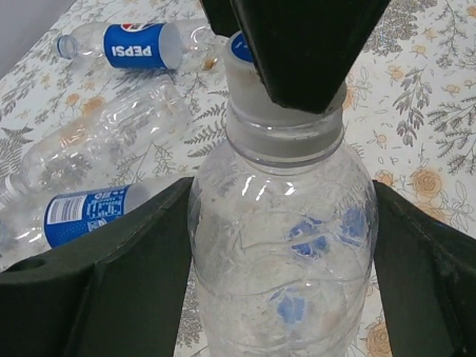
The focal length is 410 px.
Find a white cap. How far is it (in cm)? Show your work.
Position in the image: (257, 122)
Edge pixels: (227, 83), (339, 139)
Size in pixels = sqrt((339 - 227)**2 + (139 - 83)**2) = 125 px
Actual size ~ 3.2 cm
Distance = focal length * actual size / size in pixels = 410 * 3.2 / 125 = 10.5 cm
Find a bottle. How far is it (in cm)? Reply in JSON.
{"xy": [282, 210], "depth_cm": 11.0}
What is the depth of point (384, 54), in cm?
48.9
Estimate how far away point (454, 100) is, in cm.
43.7
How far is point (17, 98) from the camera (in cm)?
55.3
